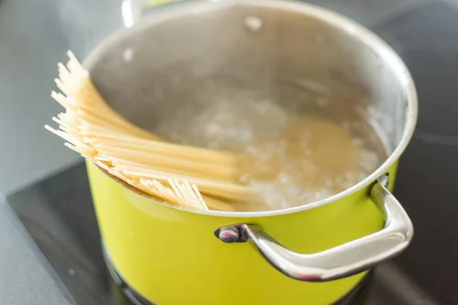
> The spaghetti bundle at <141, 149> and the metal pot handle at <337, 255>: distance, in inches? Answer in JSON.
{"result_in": 5.8}
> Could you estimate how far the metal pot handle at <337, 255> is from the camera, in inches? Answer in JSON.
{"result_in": 15.6}
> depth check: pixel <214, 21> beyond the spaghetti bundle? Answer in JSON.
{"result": true}
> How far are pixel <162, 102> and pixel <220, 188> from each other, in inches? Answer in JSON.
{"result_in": 6.0}
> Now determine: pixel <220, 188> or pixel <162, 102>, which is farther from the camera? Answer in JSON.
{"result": "pixel <162, 102>"}
